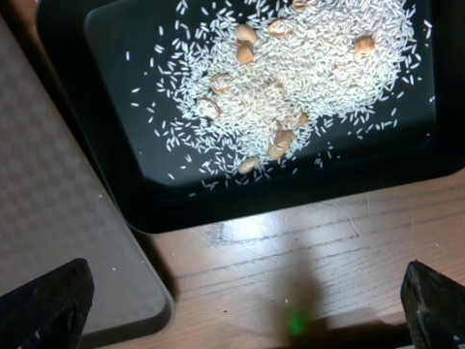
Would the hand remain short of the black tray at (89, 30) following a 10 centimeters forward move along its axis?
a) No b) Yes
Answer: b
How far must the arm move sideways so the gripper is aligned with the black tray?
a) right 11.9 centimeters b) left 11.9 centimeters
Answer: b
how about the black tray, up or down from the tool axis in the gripper cam?
a) down b) up
Answer: b
